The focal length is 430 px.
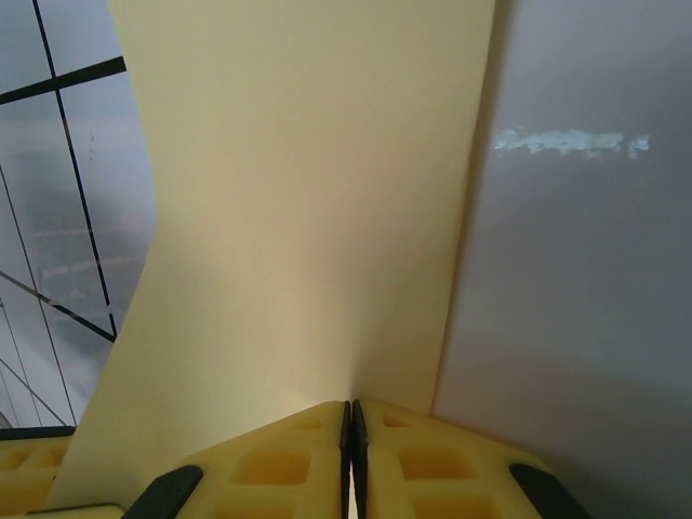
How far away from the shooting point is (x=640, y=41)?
4.7 cm

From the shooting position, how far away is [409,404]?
84mm

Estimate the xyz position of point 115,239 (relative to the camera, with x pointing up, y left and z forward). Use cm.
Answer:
(0.9, 8.2, 15.1)

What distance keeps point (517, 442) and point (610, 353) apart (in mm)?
23

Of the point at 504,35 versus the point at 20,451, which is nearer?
the point at 504,35

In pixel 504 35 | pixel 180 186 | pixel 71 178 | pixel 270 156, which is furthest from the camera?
pixel 71 178

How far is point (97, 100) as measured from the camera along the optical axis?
131mm

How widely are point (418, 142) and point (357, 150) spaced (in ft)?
0.039

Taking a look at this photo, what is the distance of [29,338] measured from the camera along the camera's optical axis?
282 millimetres

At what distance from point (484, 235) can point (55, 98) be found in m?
0.160

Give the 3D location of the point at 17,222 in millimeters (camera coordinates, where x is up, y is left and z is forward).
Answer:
(22, 174, 225)

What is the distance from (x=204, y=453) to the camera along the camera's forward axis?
0.068 meters

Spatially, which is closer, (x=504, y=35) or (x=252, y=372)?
(x=504, y=35)

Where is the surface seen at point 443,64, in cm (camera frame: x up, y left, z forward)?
(2.9, -1.4, 6.1)

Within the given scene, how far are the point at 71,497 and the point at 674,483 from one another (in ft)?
0.452

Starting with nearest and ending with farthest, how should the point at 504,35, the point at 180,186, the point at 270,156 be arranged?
the point at 504,35
the point at 270,156
the point at 180,186

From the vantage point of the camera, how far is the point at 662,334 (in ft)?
0.176

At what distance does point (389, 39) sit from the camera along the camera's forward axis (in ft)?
0.211

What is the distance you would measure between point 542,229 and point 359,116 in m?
0.035

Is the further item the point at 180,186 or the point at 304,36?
the point at 180,186

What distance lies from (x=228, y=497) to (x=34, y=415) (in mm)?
395

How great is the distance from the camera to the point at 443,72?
0.201ft

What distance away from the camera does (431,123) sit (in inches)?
2.55
